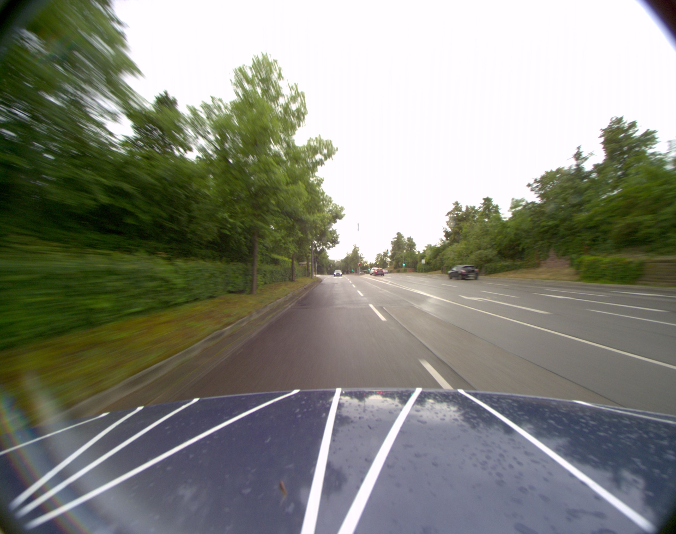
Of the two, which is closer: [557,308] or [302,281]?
[557,308]

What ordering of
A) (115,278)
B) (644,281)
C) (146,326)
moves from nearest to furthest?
1. (115,278)
2. (146,326)
3. (644,281)

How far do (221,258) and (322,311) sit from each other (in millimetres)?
10402

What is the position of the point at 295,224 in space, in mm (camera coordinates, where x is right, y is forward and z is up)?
(-2415, 12968, 2456)

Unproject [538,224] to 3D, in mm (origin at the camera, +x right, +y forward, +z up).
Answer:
(17244, 20570, 3895)

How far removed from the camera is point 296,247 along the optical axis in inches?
690

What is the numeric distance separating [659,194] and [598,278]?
5415mm

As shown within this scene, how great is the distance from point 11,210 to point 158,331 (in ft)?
19.0

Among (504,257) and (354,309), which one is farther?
(504,257)

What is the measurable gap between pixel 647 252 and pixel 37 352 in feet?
73.6

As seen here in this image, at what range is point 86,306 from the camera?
149 inches

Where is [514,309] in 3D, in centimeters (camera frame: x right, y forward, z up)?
(586, 792, -131)

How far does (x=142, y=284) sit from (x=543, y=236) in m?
27.2

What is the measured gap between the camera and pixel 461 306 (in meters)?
8.82

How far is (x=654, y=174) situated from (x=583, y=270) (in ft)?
22.5

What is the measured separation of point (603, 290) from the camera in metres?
11.0

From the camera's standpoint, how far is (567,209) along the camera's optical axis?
19.9 metres

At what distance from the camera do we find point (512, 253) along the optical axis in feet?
80.9

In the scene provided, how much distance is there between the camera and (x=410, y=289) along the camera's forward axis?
15.5 m

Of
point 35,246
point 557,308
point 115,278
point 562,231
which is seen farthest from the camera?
point 562,231

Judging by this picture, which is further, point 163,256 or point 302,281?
point 302,281

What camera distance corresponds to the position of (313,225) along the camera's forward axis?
12.3 meters

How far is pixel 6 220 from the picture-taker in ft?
19.5
